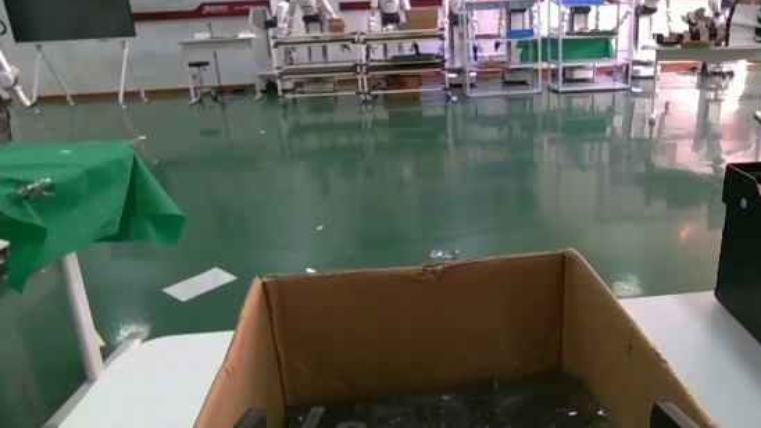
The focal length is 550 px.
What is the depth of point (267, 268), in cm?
260.1
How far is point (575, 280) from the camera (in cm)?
40.4
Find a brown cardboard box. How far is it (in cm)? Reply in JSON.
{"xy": [356, 334], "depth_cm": 42.3}
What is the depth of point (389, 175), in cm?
379.7
